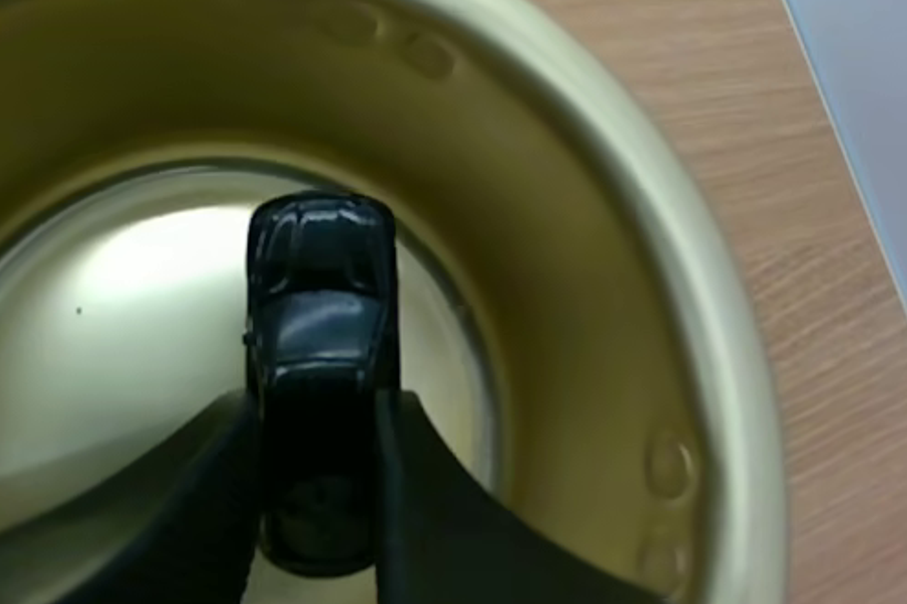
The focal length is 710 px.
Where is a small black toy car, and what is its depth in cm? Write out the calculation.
Location: (323, 330)
Edges: (317, 192), (329, 571)
Apparent size = sqrt((329 - 317)^2 + (571 - 192)^2) = 379 px
True size ≈ 6.3 cm
Distance = focal length * true size / apparent size = 710 * 6.3 / 379 = 11.8 cm
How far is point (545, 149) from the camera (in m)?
0.125
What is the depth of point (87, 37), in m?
0.118
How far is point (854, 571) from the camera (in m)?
0.185
